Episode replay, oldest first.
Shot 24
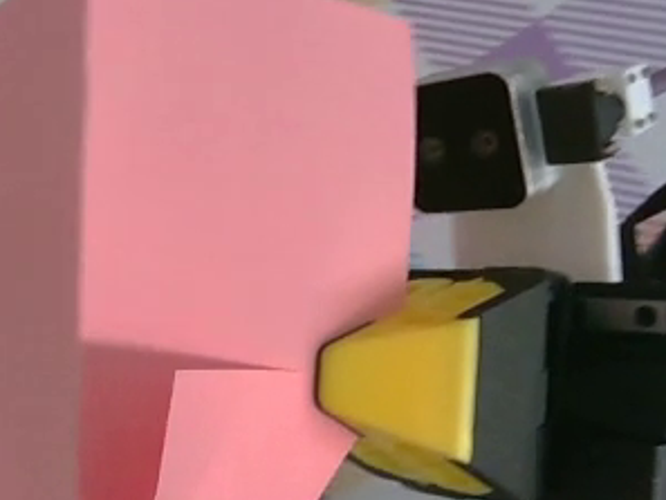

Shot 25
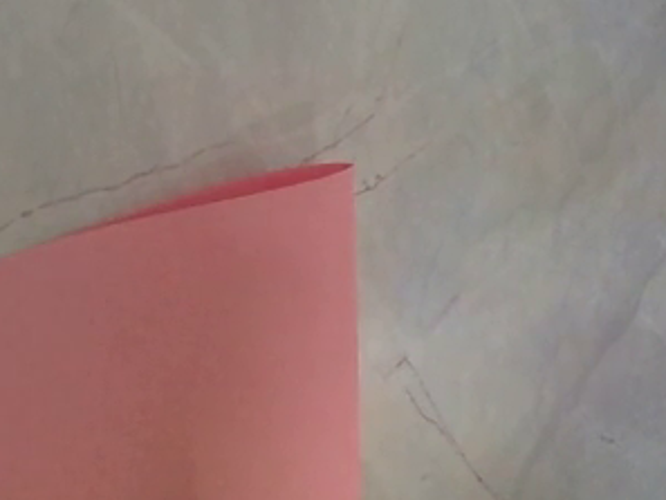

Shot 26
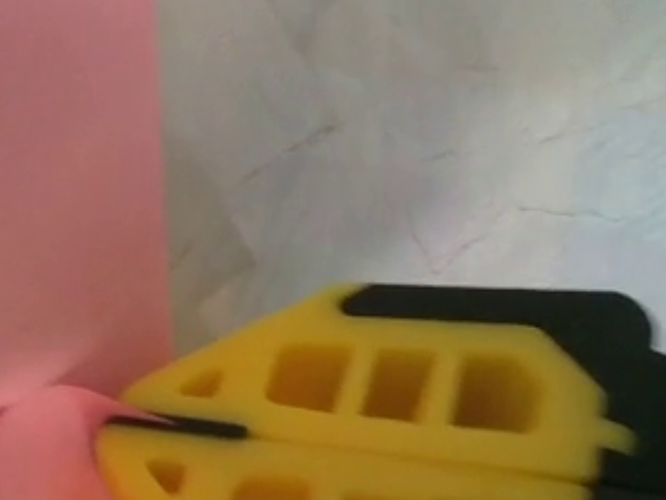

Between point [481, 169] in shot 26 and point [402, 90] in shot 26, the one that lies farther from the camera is point [481, 169] in shot 26.
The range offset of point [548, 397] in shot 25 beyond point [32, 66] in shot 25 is 6.9 centimeters.
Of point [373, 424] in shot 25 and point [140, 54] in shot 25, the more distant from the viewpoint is point [373, 424] in shot 25.
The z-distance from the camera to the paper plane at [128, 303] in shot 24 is 18.5 centimeters.
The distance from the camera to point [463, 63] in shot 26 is 18.2 centimeters.
